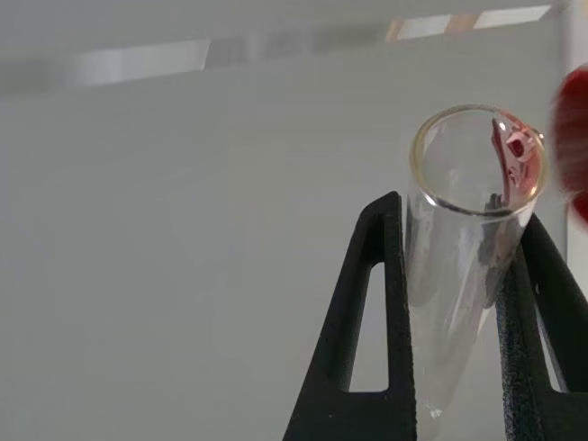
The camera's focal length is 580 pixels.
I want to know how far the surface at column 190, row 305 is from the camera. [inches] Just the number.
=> 19.1
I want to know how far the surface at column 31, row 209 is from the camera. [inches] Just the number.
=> 17.6
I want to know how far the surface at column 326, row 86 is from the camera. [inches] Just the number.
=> 16.9
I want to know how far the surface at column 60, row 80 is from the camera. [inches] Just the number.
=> 16.4
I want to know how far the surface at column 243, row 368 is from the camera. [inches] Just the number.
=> 20.2
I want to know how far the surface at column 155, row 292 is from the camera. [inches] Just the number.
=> 18.9
